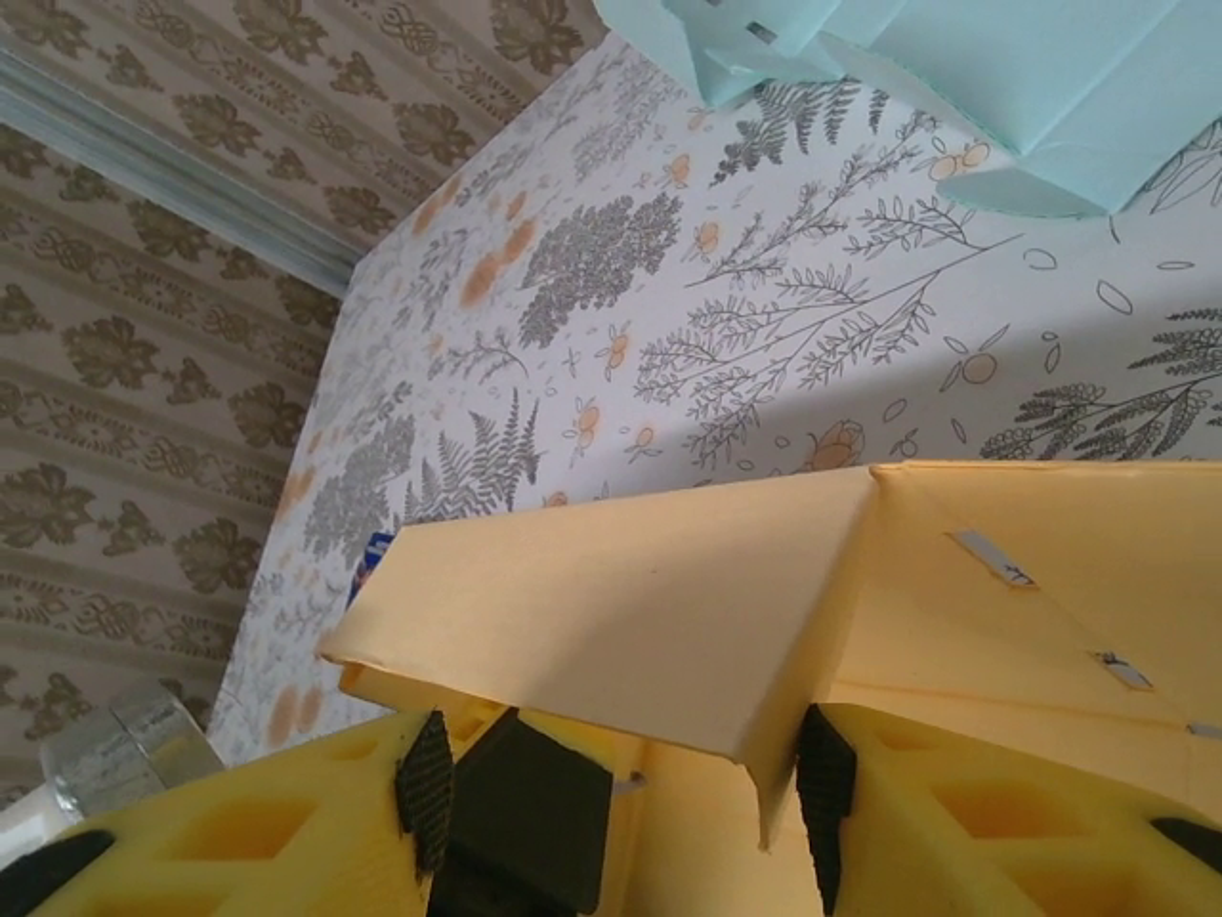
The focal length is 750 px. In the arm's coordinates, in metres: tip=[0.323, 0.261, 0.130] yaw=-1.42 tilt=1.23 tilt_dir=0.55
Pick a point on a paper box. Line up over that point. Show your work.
Paper box: pixel (1020, 606)
Going straight down, the gripper lands at: (1019, 830)
Error right in the image ≈ 0.032 m
Error up in the image ≈ 0.024 m
Image right, in the arm's axes = (cos(yaw), sin(yaw)) = (cos(-1.42), sin(-1.42)) = (0.150, -0.989)
Image up, in the arm's axes = (-sin(yaw), cos(yaw)) = (0.989, 0.150)
Move = error right × image right + error up × image up = 0.032 × (0.150, -0.989) + 0.024 × (0.989, 0.150) = (0.029, -0.028) m
Target = tip + move = (0.323, 0.261) + (0.029, -0.028) = (0.352, 0.233) m
Length of the move = √(0.029² + (-0.028)²) = 0.040 m
Already lined up (within 0.02 m)? 0.040 ≥ 0.02, so no
